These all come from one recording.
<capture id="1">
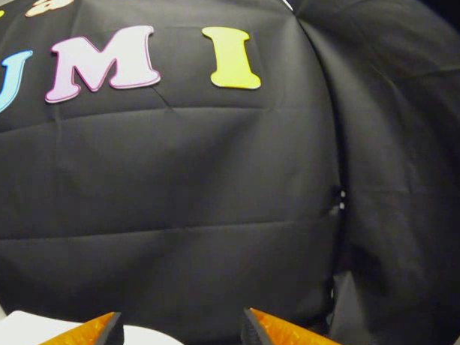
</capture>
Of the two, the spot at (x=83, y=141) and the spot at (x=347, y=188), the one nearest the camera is the spot at (x=83, y=141).
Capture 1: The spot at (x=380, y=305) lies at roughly 0.620 meters from the camera.
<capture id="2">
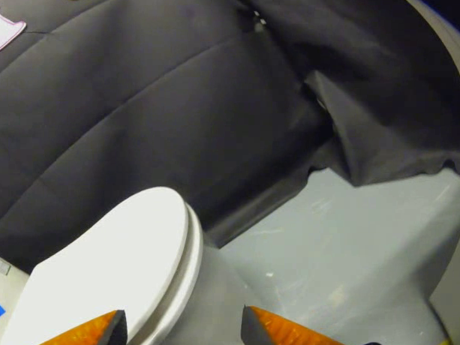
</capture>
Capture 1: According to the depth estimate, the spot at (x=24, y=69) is 0.569 meters from the camera.
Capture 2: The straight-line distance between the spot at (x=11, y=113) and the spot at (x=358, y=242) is 1.061 meters.
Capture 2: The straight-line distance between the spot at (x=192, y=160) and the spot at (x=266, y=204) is 0.321 meters.
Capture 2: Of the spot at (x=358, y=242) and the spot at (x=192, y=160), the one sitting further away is the spot at (x=192, y=160).
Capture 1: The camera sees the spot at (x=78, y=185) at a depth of 0.598 meters.
